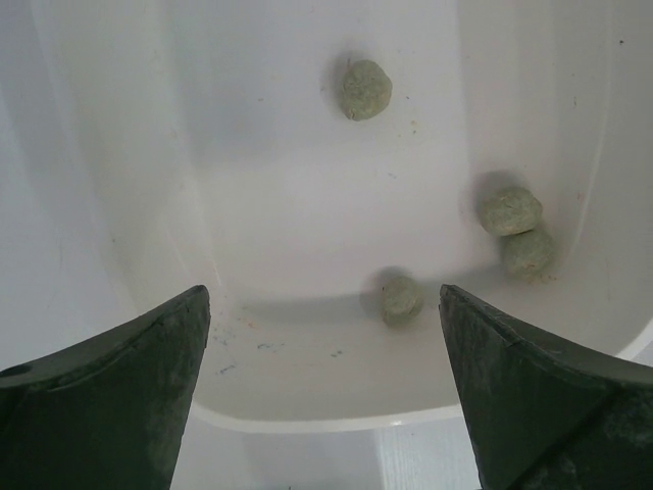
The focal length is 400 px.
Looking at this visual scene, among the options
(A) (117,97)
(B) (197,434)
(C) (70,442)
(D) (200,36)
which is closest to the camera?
(C) (70,442)

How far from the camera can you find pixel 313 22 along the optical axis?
23.7 cm

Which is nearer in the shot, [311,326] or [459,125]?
[459,125]

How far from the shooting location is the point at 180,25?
0.238m

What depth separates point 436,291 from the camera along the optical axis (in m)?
0.271

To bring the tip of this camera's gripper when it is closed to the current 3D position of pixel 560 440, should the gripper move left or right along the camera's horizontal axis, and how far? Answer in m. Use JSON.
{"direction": "right", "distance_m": 0.045}

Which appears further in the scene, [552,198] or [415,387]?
[552,198]

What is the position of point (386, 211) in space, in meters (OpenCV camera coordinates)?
(0.037, -0.022, 0.261)

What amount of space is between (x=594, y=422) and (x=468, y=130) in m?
0.217

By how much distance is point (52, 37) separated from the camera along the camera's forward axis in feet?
0.561

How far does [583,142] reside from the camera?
232 millimetres

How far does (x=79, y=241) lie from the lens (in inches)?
10.44

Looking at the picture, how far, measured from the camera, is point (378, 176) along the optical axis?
25.6 cm

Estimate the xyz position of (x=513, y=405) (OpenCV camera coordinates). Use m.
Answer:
(0.043, 0.037, 0.091)

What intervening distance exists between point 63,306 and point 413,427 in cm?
26.6

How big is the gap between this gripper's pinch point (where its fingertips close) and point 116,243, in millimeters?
108

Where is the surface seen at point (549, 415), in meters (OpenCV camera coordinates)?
(0.043, 0.033, 0.076)

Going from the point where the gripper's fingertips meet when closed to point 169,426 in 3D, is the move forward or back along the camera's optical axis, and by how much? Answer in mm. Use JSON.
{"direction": "back", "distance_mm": 38}

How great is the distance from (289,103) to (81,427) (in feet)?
0.702

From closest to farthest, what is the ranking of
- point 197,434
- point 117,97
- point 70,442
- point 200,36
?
point 70,442, point 117,97, point 200,36, point 197,434

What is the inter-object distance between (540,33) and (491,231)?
12.2 cm

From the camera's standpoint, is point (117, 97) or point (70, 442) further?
point (117, 97)

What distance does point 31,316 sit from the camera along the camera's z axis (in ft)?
0.907

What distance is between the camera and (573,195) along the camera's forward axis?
24.3cm

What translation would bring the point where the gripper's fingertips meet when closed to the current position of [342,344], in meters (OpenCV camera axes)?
(0.011, 0.047, 0.114)

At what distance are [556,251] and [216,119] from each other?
231mm

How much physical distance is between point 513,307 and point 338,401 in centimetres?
13.1
